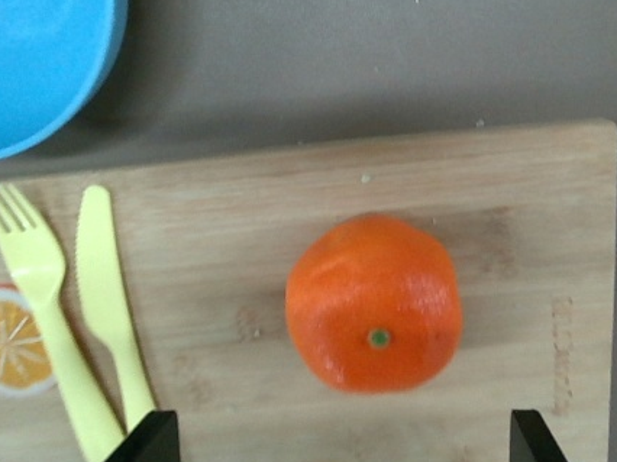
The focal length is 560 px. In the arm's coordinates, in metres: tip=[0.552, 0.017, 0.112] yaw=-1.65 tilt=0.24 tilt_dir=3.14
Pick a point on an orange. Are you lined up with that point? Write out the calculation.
Orange: at (374, 316)
Going straight down, the gripper lands at: (350, 335)
Gap right in the image ≈ 0.009 m
Gap up in the image ≈ 0.008 m
Image right, in the arm's axes = (cos(yaw), sin(yaw)) = (cos(-1.65), sin(-1.65)) = (-0.079, -0.997)
Image up, in the arm's axes = (-sin(yaw), cos(yaw)) = (0.997, -0.079)
Move = gap right * image right + gap up * image up = 0.009 * (-0.079, -0.997) + 0.008 * (0.997, -0.079) = (0.007, -0.010) m
Goal = tip + move = (0.552, 0.017) + (0.007, -0.010) = (0.559, 0.007) m
Length of the move = sqrt(0.007^2 + (-0.010)^2) = 0.012 m
Lined up (within 0.02 m)? 0.012 < 0.02, so yes
